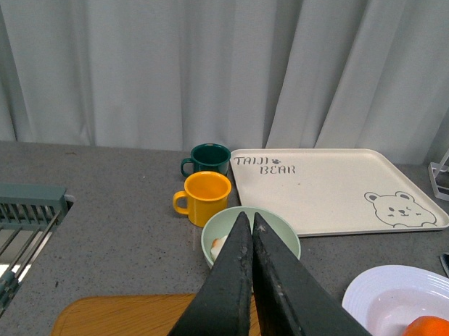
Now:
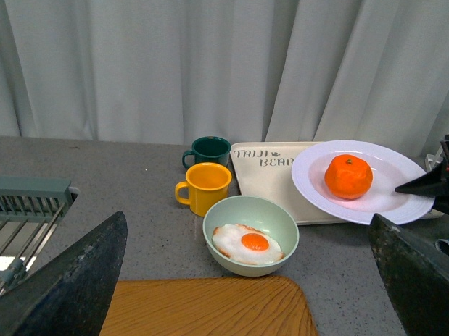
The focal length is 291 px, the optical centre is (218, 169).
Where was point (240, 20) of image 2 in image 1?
[241, 25]
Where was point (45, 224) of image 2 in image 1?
[40, 232]
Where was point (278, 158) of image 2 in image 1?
[278, 166]
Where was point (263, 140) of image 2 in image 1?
[264, 146]
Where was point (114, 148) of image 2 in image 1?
[111, 154]
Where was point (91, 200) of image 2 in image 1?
[86, 208]
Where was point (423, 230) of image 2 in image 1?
[427, 242]
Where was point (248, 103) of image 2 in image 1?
[248, 109]
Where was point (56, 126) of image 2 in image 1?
[53, 131]
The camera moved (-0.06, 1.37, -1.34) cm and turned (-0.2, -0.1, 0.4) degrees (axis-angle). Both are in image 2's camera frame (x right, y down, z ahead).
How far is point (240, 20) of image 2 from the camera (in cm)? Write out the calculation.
In image 1: (241, 25)
Lens distortion: small
Corrected for the turn = (241, 25) rotated by (0.2, 0.1, -0.4) degrees = (241, 24)
Parallax in y = 24 - 20 = 4 px, too small to triangulate
Estimated depth ~ 54.7 cm
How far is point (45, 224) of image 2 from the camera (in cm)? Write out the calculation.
In image 1: (40, 232)
Lens distortion: small
Corrected for the turn = (40, 232) rotated by (0.2, 0.1, -0.4) degrees = (41, 232)
Parallax in y = 232 - 224 = 8 px, too small to triangulate
Estimated depth ~ 54.2 cm
